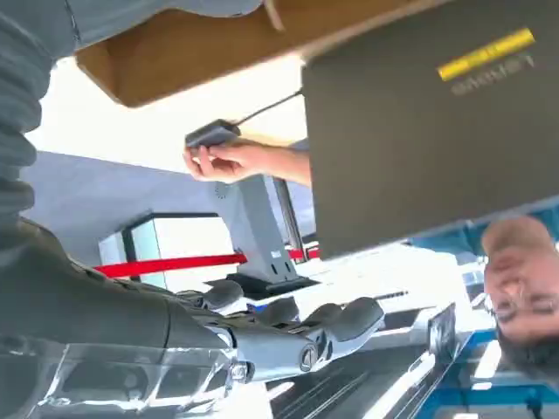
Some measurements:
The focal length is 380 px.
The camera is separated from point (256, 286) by 149.7 centimeters.
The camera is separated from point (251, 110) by 55.3 centimeters.
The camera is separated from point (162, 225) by 338.3 centimeters.
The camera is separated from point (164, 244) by 334.1 centimeters.
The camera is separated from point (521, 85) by 30.0 centimeters.
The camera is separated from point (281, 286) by 154.9 centimeters.
